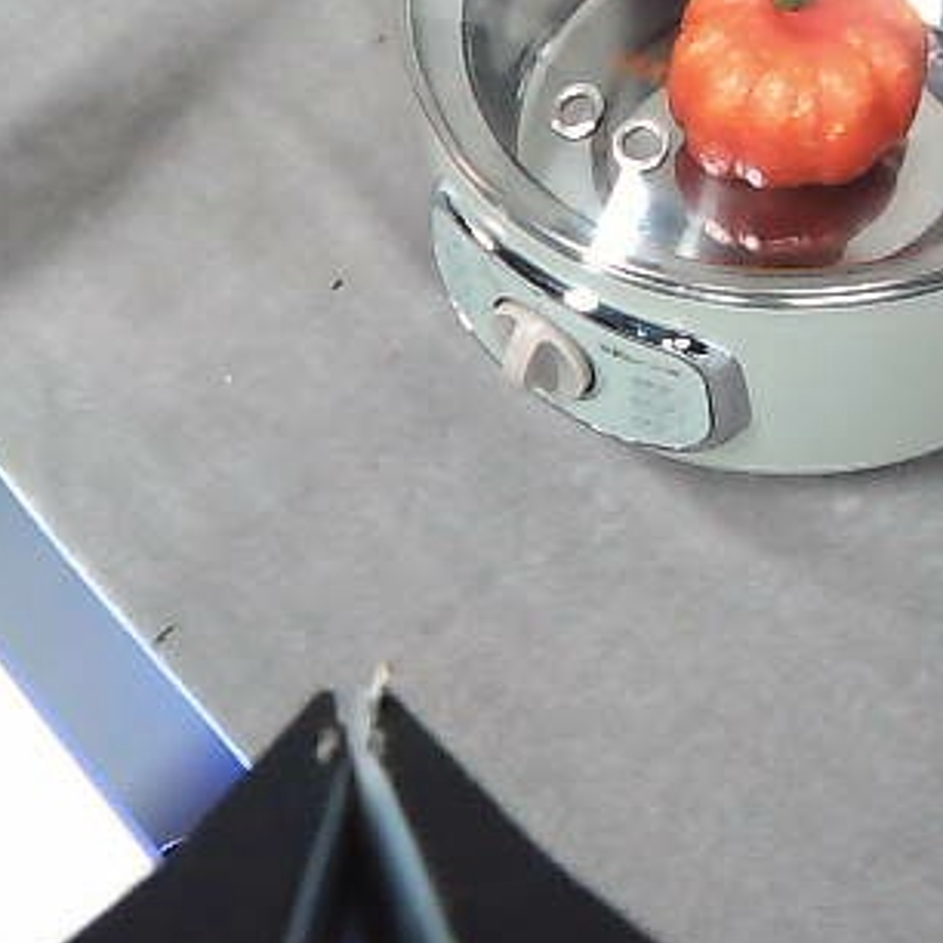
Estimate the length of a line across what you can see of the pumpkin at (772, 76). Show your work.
True size ≈ 8.1 cm
Endpoints: (663, 82), (925, 69)
Size in the image = √((925 − 663)² + (82 − 69)²) = 262 px
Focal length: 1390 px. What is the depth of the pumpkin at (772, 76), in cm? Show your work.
Depth = focal length × true size / size in the image = 1390 × 8.1 / 262 = 43.0 cm
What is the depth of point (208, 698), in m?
0.51
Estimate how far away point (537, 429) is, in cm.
52.2
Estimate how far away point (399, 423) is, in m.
0.54
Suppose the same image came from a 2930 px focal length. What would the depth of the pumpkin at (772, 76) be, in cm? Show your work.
Depth = focal length × true size / size in the image = 2930 × 8.1 / 262 = 90.6 cm
